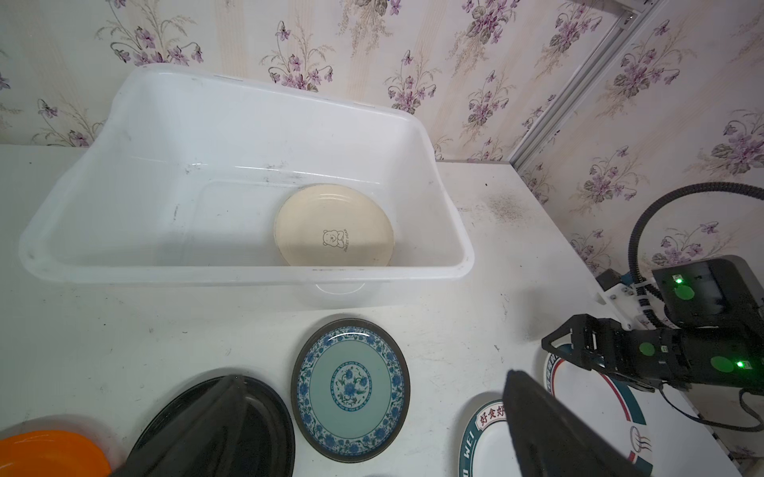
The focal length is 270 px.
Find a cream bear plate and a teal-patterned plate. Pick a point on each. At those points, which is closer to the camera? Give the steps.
Cream bear plate: pixel (332, 229), depth ≈ 45.1 cm
Teal-patterned plate: pixel (351, 386), depth ≈ 34.3 cm
Comparison: 34.3 < 45.1
Closer to the camera: teal-patterned plate
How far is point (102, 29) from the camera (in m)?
0.368
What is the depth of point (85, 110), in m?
0.421
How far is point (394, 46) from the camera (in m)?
0.506
